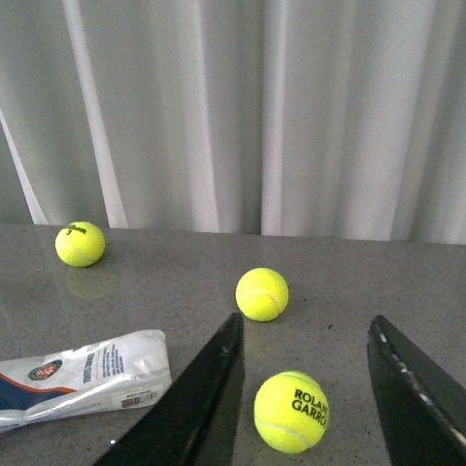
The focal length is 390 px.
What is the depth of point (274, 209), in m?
0.674
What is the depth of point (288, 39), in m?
0.522
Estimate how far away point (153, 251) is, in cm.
64.2
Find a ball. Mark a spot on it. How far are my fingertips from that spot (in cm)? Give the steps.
Where the fingertips would meet: pixel (297, 324), depth: about 10.0 cm
Ball: pixel (291, 408), depth: about 32.5 cm
Forward = object depth - fingertip depth = 32.5 - 10.0 = 22.5 cm
Right of the fingertips: about 1.3 cm
Down from the fingertips: about 12.2 cm
Total distance = sqrt(forward^2 + right^2 + down^2) = sqrt(22.5^2 + 1.3^2 + 12.2^2) = 25.6 cm
